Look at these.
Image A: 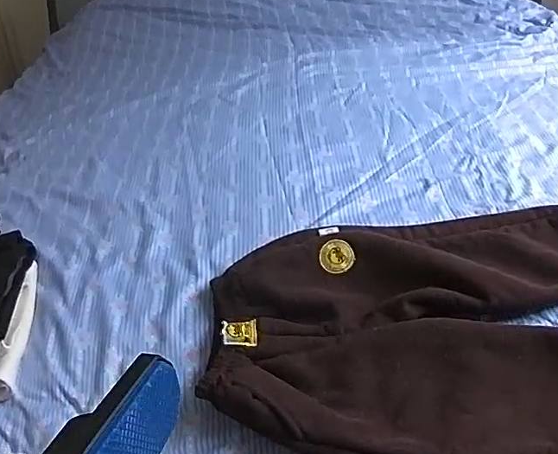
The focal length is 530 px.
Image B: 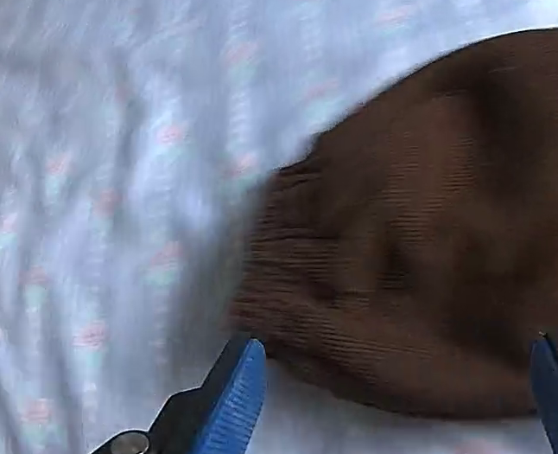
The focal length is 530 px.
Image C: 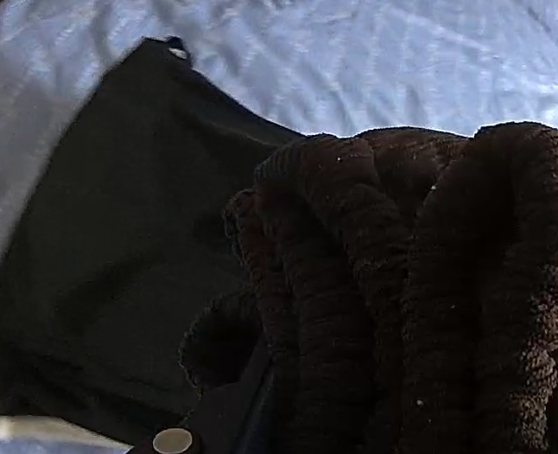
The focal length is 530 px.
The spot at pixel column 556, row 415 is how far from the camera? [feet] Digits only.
0.3
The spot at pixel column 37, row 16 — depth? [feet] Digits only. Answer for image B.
1.6
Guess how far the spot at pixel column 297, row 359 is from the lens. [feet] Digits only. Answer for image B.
0.8
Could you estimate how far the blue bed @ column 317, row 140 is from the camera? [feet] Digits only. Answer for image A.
3.1
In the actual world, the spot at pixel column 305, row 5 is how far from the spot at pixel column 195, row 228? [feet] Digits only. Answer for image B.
0.6
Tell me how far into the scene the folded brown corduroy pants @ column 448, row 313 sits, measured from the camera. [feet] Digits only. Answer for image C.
0.3
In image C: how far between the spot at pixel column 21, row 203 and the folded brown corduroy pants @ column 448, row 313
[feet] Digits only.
1.4
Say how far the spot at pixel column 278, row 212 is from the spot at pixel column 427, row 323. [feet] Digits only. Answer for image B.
0.3
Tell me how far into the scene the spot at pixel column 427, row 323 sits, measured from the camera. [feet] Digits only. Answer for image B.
0.7
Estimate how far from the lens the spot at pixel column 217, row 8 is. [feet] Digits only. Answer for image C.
2.1
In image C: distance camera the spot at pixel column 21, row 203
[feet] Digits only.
1.4
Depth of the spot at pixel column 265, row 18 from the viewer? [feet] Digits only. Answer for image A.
4.9
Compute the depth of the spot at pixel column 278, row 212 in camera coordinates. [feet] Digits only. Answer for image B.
0.8
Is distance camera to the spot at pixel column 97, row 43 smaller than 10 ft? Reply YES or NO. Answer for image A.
YES.
